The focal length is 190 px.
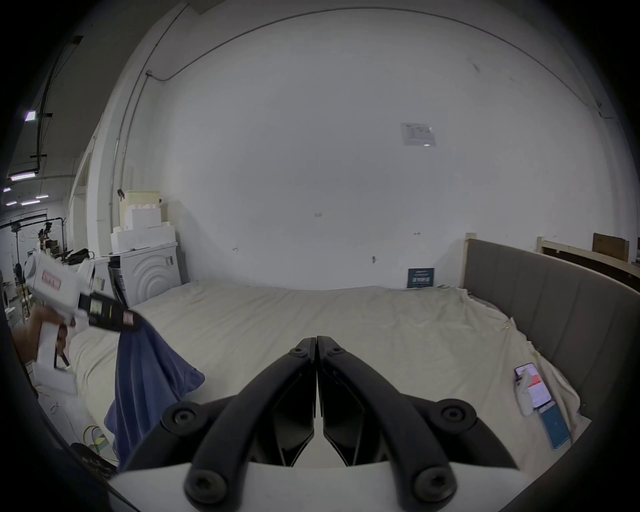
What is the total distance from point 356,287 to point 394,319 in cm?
45.9

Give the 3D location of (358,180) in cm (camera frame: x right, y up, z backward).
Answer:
(23.1, 46.4, -107.7)

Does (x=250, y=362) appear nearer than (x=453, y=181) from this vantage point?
Yes

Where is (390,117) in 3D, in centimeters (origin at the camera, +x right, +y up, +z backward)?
(44.8, 89.2, -95.0)

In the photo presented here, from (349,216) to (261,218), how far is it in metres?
0.597

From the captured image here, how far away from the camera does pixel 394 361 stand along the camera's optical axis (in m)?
0.482

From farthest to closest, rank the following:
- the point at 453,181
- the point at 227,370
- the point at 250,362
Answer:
the point at 453,181
the point at 250,362
the point at 227,370

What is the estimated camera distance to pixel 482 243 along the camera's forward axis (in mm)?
752

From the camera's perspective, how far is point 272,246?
1.268 m

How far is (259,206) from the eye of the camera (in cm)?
123.9

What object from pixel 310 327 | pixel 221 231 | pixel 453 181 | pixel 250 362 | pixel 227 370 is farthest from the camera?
pixel 221 231

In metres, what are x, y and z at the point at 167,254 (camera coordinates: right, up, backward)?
(-1.265, 0.019, -1.240)

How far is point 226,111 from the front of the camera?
115.5 centimetres

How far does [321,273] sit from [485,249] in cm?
98.0

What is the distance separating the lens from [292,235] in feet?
4.023

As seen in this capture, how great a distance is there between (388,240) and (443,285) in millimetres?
456

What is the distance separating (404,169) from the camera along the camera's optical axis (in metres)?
1.005

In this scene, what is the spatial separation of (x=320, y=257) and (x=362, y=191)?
48.9cm

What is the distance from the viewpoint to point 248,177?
1220 mm

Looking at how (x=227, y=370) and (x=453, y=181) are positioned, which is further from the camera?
(x=453, y=181)

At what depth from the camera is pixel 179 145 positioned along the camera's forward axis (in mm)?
1312

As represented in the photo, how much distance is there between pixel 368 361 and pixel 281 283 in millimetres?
911
